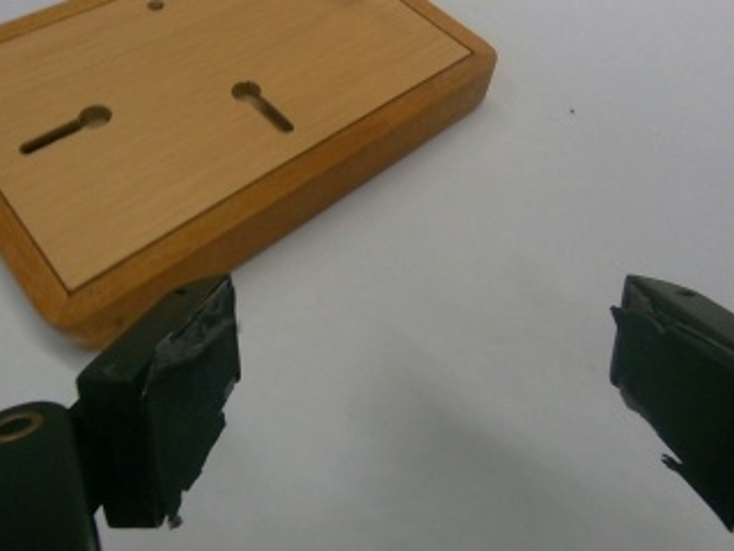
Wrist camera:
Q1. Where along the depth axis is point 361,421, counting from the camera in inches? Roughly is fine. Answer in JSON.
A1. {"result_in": 6}

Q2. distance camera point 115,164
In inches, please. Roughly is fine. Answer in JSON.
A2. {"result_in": 6}

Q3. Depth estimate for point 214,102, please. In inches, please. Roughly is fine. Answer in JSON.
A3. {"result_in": 6}

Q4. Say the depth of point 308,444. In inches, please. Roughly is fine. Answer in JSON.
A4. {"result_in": 5}

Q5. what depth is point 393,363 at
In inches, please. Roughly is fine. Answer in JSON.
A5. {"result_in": 6}

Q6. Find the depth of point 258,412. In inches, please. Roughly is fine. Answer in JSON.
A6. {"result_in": 6}

